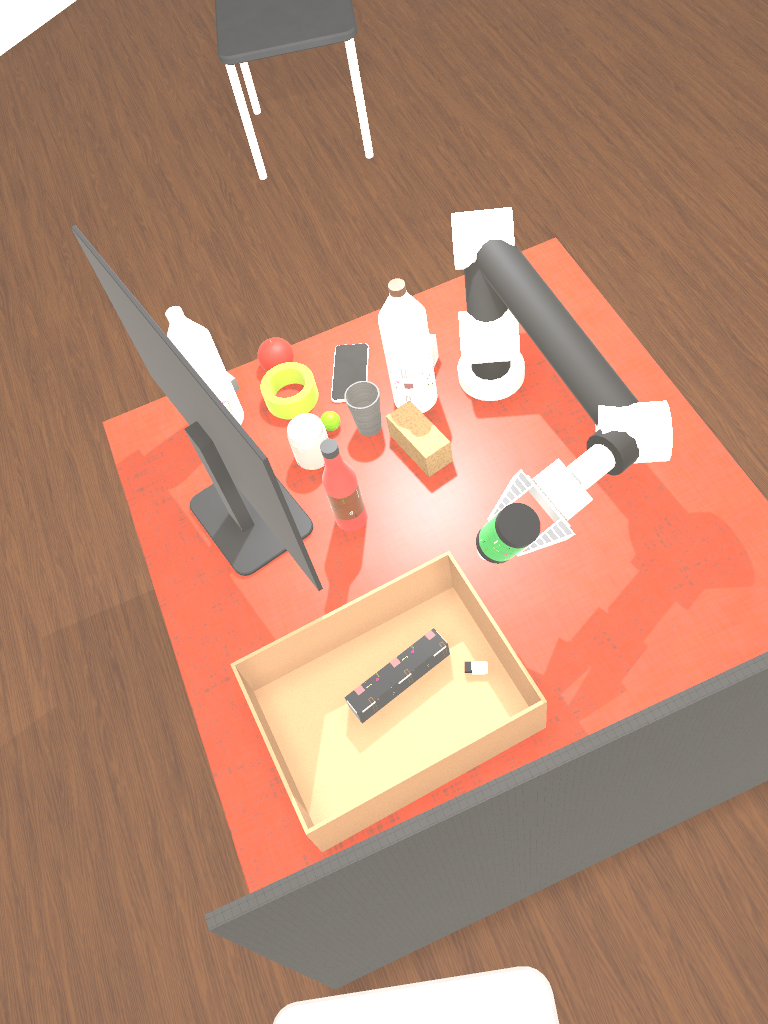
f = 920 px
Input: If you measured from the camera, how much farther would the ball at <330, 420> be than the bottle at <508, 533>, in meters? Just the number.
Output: 0.47
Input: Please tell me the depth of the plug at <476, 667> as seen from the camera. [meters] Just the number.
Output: 1.52
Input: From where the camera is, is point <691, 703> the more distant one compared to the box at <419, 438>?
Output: No
